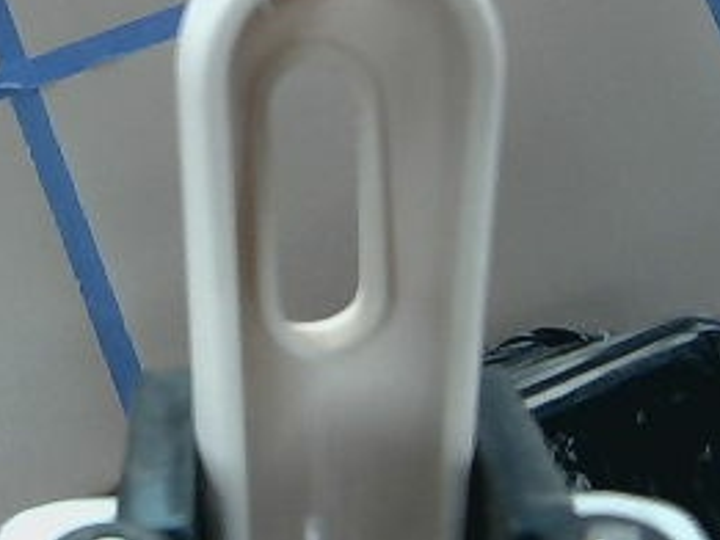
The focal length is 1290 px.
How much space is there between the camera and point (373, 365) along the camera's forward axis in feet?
0.48

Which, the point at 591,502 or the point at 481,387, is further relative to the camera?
the point at 481,387

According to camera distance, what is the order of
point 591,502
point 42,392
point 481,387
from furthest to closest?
point 42,392 → point 481,387 → point 591,502

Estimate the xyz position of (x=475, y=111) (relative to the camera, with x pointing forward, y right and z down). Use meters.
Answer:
(0.129, 0.011, -0.016)

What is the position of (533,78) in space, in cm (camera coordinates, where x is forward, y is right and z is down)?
(44.1, 5.9, -6.5)

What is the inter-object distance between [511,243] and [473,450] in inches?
11.71

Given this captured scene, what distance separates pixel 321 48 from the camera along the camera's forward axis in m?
0.14

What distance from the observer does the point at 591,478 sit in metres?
0.40

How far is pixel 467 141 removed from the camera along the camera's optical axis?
0.431 feet

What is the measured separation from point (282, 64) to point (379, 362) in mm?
36

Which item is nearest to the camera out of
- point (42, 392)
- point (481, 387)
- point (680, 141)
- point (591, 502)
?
point (591, 502)

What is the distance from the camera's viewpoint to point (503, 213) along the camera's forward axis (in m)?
0.44

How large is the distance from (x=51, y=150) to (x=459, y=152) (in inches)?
11.61

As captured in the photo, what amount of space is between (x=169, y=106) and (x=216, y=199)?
0.954 ft

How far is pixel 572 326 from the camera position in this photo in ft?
1.45

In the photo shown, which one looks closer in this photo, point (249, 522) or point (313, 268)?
point (249, 522)

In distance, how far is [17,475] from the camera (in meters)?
0.40

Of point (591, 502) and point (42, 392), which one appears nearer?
point (591, 502)

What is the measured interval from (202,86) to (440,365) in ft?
0.14

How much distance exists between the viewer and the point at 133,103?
0.41 meters

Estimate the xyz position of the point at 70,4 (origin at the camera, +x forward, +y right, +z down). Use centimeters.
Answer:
(40.7, -9.4, -8.6)

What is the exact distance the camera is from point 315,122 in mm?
420
